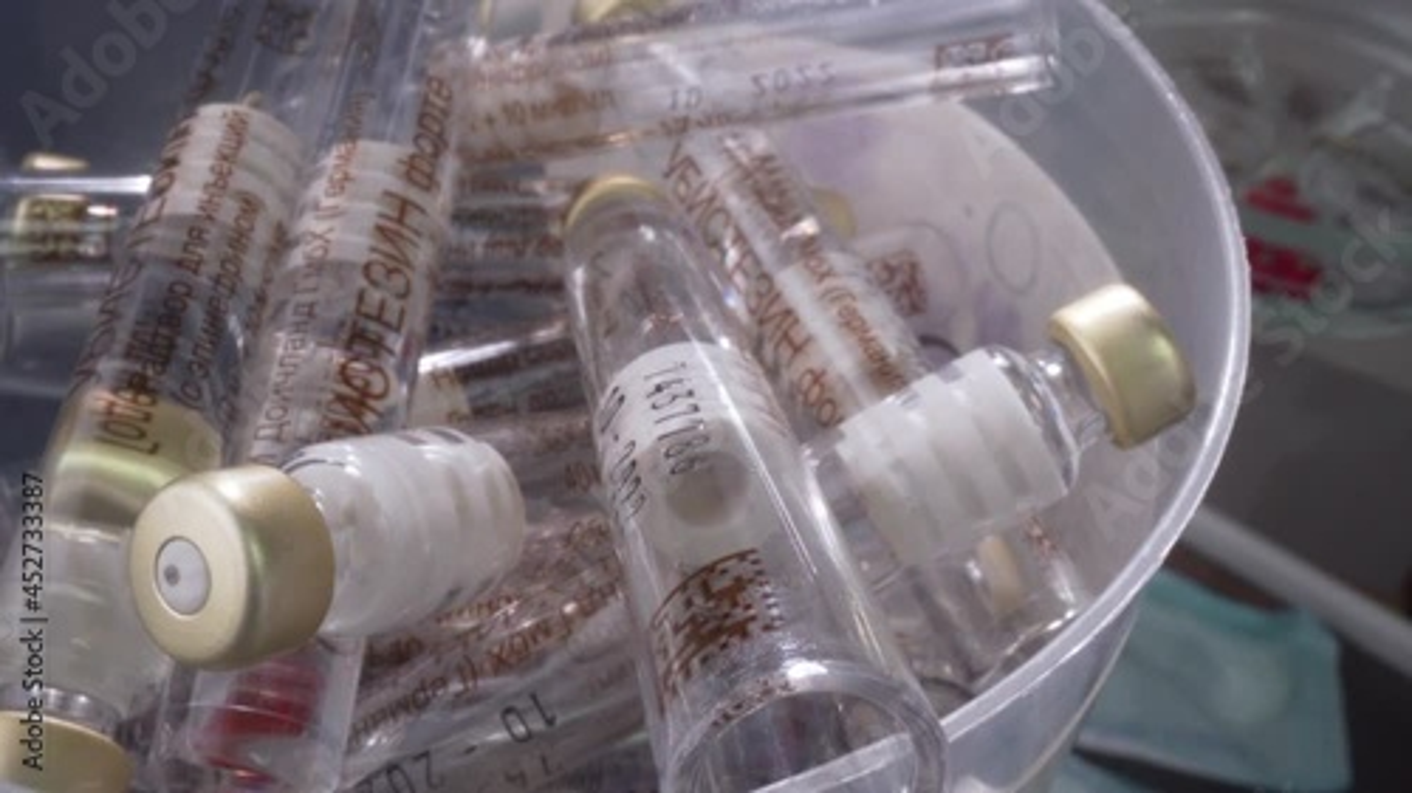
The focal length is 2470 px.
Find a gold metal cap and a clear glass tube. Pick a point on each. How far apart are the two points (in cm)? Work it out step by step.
Gold metal cap: pixel (232, 568), depth ≈ 9.2 cm
Clear glass tube: pixel (865, 486), depth ≈ 10.8 cm
Offset in the image plane ≈ 2.5 cm
Depth offset = 10.8 - 9.2 = 1.6 cm
Distance = √(offset in the image plane² + depth offset²) = √(2.5² + 1.6²) = 3.0 cm
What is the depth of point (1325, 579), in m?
0.158
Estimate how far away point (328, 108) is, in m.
0.123
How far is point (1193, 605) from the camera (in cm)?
15.7
